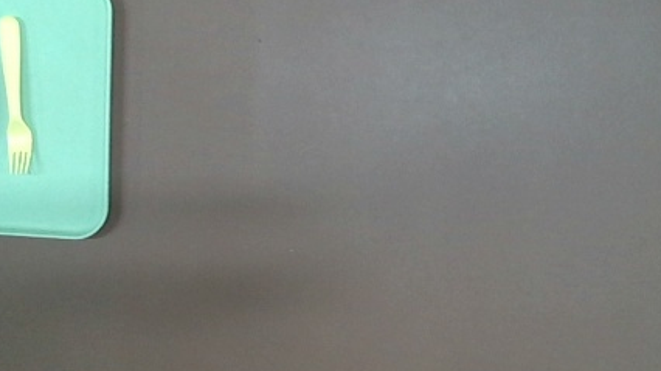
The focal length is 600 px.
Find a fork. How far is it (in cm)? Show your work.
Position in the image: (17, 134)
Edge pixels: (9, 15), (22, 173)
Size in pixels = √((22 − 9)² + (173 − 15)²) = 159 px
Actual size ≈ 16.0 cm
Distance = focal length × actual size ÷ size in pixels = 600 × 16.0 ÷ 159 = 60.4 cm
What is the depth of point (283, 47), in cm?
60.3
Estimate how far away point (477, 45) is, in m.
0.599
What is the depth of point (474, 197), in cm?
61.5
